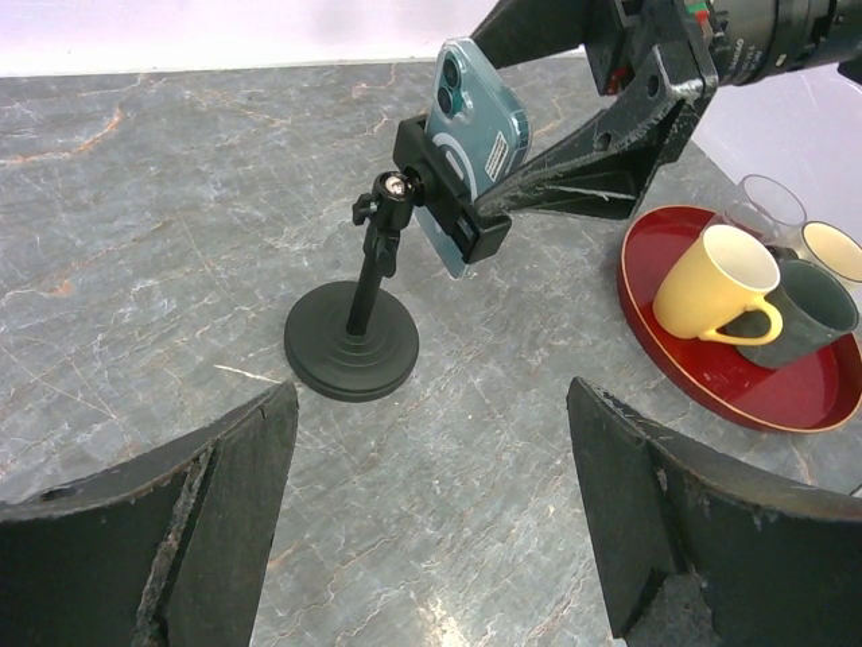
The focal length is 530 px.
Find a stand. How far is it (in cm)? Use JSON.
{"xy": [352, 337], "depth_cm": 42.8}
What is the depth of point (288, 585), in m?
0.338
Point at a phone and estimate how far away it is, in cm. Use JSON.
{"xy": [477, 121], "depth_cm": 26.5}
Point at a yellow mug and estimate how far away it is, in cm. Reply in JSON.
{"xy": [722, 276], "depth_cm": 47.2}
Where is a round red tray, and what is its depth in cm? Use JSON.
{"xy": [810, 396], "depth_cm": 56.6}
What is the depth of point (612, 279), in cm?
58.5
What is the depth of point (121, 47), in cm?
55.5
